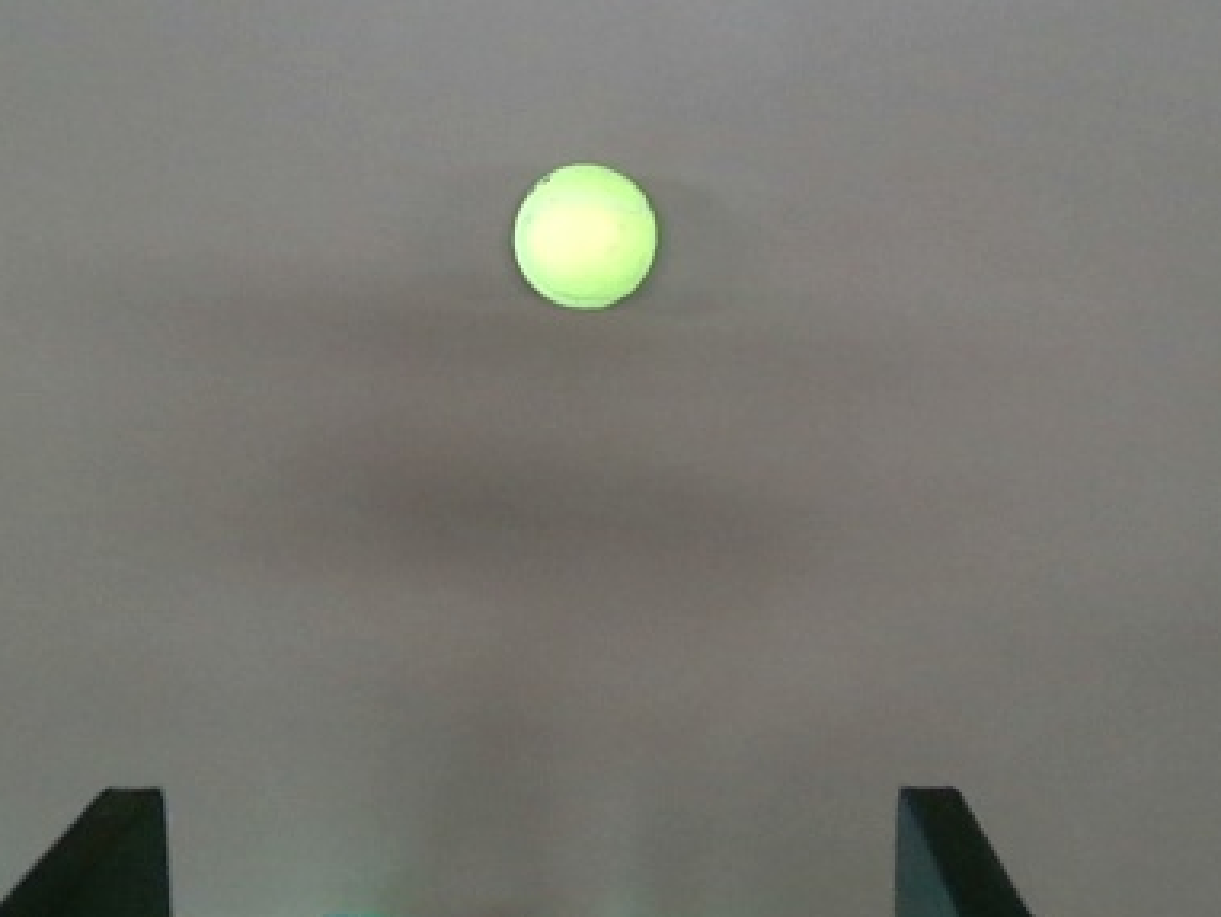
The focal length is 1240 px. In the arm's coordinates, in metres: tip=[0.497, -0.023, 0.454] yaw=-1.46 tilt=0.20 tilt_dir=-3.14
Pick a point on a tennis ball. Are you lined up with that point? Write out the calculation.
Tennis ball: at (586, 231)
Spot straight below the gripper: (608, 218)
Gap right in the picture ≈ -0.011 m
Gap up in the picture ≈ -0.006 m
Picture right, in the arm's axes = (cos(yaw), sin(yaw)) = (cos(-1.46), sin(-1.46)) = (0.111, -0.994)
Picture up, in the arm's axes = (-sin(yaw), cos(yaw)) = (0.994, 0.111)
Move = gap right × picture right + gap up × picture up = -0.011 × (0.111, -0.994) + (-0.006) × (0.994, 0.111) = (-0.007, 0.010) m
Goal = tip + move = (0.497, -0.023) + (-0.007, 0.010) = (0.490, -0.013) m
Length of the move = √((-0.007)² + 0.010²) = 0.012 m
Lined up (within 0.02 m)? 0.012 < 0.02, so yes
